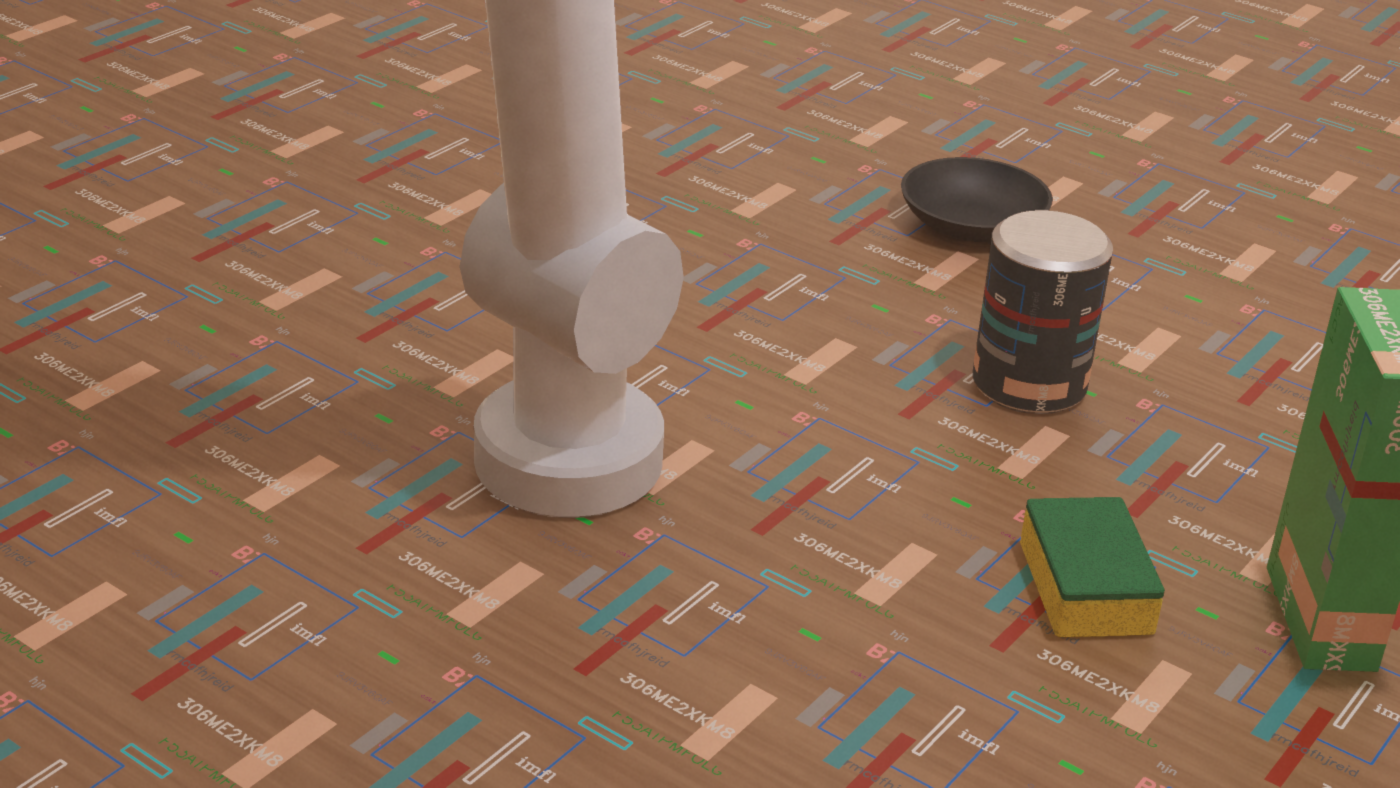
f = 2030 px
Question: How much larger is the depth of the can located at x=1041, y=311 than that of the box located at x=1345, y=493? Tell me briefly.
Answer: Around 20.5 cm, I think.

Question: Need to know the nearer one: the bowl located at x=971, y=195 or the sponge located at x=1091, y=567. Tell me briefly.
Answer: It's the sponge.

Question: Order the spot at pixel x=1095, y=415 and the spot at pixel x=622, y=269 by distance to the camera: which is closest? Tell me briefly.
Answer: The spot at pixel x=622, y=269, it seems.

Question: Length of the straight line joining the bowl located at x=971, y=195 and the sponge located at x=1091, y=567? Tell me briefly.
Answer: Around 48.3 cm.

Question: Distance, the box located at x=1345, y=493 to the can located at x=1041, y=311? Tell me briefly.
Answer: It's about 25.8 cm.

Question: depth check: the spot at pixel x=997, y=569 vs the spot at pixel x=986, y=216, which is farther
Tell me briefly.
Answer: The more distant is the spot at pixel x=986, y=216.

Question: The spot at pixel x=855, y=771 is how far from the camera? Tell me briefly.
Answer: 100.2 cm.

Question: What distance separates the spot at pixel x=560, y=279 from the spot at pixel x=986, y=216? Tell me briefly.
Answer: Somewhere around 50.2 cm.

